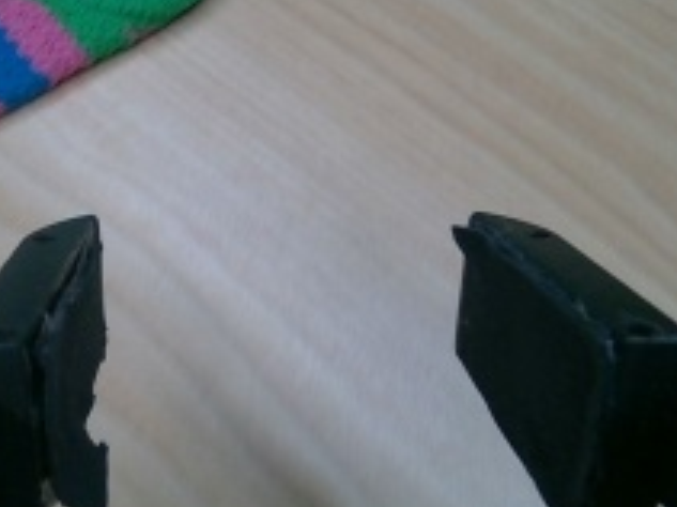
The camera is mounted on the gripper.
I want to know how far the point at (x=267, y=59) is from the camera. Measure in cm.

Close to 19.9 cm.

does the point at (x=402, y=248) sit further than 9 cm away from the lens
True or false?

True.

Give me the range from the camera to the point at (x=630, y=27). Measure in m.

About 0.228 m from the camera.

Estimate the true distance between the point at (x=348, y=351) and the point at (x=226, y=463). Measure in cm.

I get 3.7 cm.

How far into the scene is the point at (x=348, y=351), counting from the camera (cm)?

It's about 16.2 cm away.

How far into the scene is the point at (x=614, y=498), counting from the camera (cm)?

7.7 cm from the camera.

